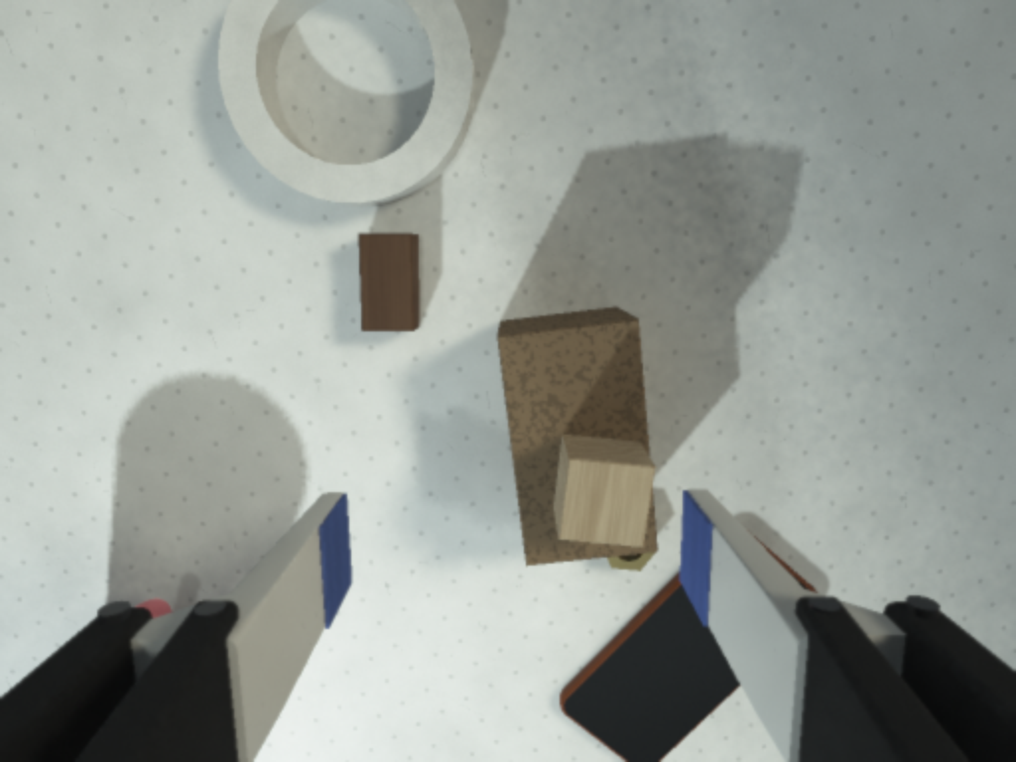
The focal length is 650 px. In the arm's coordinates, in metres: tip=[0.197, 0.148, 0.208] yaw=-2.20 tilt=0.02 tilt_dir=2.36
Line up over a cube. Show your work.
Cube: pixel (602, 491)
Going straight down, the gripper lands at: (514, 423)
Offset right in the image: about 0.032 m
Offset up in the image: about -0.017 m
Image right, in the arm's axes = (cos(yaw), sin(yaw)) = (cos(-2.20), sin(-2.20)) = (-0.589, -0.808)
Image up, in the arm's axes = (-sin(yaw), cos(yaw)) = (0.808, -0.589)
Move = offset right * image right + offset up * image up = 0.032 * (-0.589, -0.808) + (-0.017) * (0.808, -0.589) = (-0.033, -0.016) m
New position = tip + move = (0.197, 0.148) + (-0.033, -0.016) = (0.164, 0.132) m
Distance to move = sqrt((-0.033)^2 + (-0.016)^2) = 0.037 m
Lined up to begin with (within 0.02 m)? 0.037 >= 0.02, so no
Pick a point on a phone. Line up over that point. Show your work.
Phone: pixel (653, 677)
Going straight down, the gripper lands at: (514, 423)
Offset right in the image: about 0.072 m
Offset up in the image: about -0.155 m
Image right, in the arm's axes = (cos(yaw), sin(yaw)) = (cos(-2.20), sin(-2.20)) = (-0.589, -0.808)
Image up, in the arm's axes = (-sin(yaw), cos(yaw)) = (0.808, -0.589)
Move = offset right * image right + offset up * image up = 0.072 * (-0.589, -0.808) + (-0.155) * (0.808, -0.589) = (-0.168, 0.033) m
New position = tip + move = (0.197, 0.148) + (-0.168, 0.033) = (0.029, 0.181) m
Distance to move = sqrt((-0.168)^2 + 0.033^2) = 0.171 m
Lined up to begin with (within 0.02 m)? 0.171 >= 0.02, so no
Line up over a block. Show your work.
Block: pixel (389, 282)
Going straight down, the gripper lands at: (514, 423)
Offset right in the image: about -0.055 m
Offset up in the image: about 0.057 m
Image right, in the arm's axes = (cos(yaw), sin(yaw)) = (cos(-2.20), sin(-2.20)) = (-0.589, -0.808)
Image up, in the arm's axes = (-sin(yaw), cos(yaw)) = (0.808, -0.589)
Move = offset right * image right + offset up * image up = -0.055 * (-0.589, -0.808) + 0.057 * (0.808, -0.589) = (0.078, 0.011) m
New position = tip + move = (0.197, 0.148) + (0.078, 0.011) = (0.275, 0.159) m
Distance to move = sqrt(0.078^2 + 0.011^2) = 0.079 m
Lined up to begin with (within 0.02 m)? 0.079 >= 0.02, so no
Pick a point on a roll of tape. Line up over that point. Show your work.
Roll of tape: pixel (268, 127)
Going straight down, the gripper lands at: (514, 423)
Offset right in the image: about -0.104 m
Offset up in the image: about 0.124 m
Image right, in the arm's axes = (cos(yaw), sin(yaw)) = (cos(-2.20), sin(-2.20)) = (-0.589, -0.808)
Image up, in the arm's axes = (-sin(yaw), cos(yaw)) = (0.808, -0.589)
Move = offset right * image right + offset up * image up = -0.104 * (-0.589, -0.808) + 0.124 * (0.808, -0.589) = (0.161, 0.011) m
New position = tip + move = (0.197, 0.148) + (0.161, 0.011) = (0.358, 0.159) m
Distance to move = sqrt(0.161^2 + 0.011^2) = 0.161 m
Lined up to begin with (within 0.02 m)? 0.161 >= 0.02, so no
